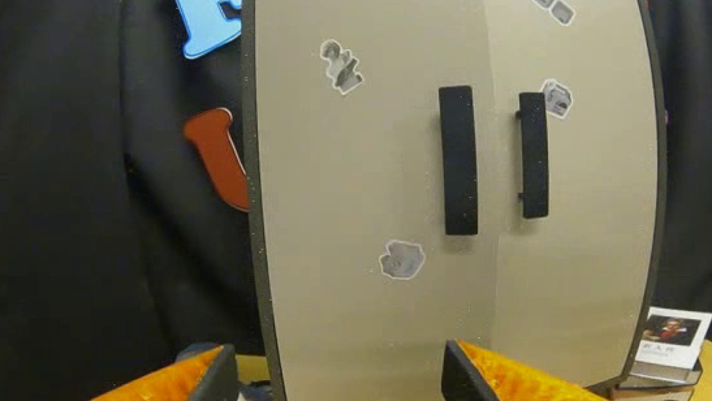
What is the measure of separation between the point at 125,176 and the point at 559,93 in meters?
1.001

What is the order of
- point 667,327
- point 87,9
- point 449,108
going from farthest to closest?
point 87,9 > point 667,327 > point 449,108

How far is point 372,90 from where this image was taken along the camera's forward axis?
0.402 m

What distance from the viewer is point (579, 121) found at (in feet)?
1.383

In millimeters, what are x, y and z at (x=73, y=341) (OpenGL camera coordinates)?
(-631, -379, -744)

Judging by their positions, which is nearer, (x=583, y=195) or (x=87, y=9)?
(x=583, y=195)

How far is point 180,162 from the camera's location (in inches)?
40.25

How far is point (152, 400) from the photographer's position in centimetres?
9.9

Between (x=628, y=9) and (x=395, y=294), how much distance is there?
488 millimetres

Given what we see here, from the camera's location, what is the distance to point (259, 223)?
1.480 ft

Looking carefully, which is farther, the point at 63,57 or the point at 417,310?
the point at 63,57

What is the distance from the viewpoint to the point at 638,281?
0.455 m

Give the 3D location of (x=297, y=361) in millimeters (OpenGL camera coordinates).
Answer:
(-69, -221, -471)

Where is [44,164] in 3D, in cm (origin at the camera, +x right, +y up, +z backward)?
(-64.5, 6.9, -69.8)

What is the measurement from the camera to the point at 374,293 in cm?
43.6

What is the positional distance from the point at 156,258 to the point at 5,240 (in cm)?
50.8

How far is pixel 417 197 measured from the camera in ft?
1.347

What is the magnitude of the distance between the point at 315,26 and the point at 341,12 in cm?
3.2

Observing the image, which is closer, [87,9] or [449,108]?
[449,108]

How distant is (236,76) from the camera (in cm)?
98.6

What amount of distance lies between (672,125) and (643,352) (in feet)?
2.434

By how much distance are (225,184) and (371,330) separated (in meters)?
0.729

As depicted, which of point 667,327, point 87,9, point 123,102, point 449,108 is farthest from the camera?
point 123,102
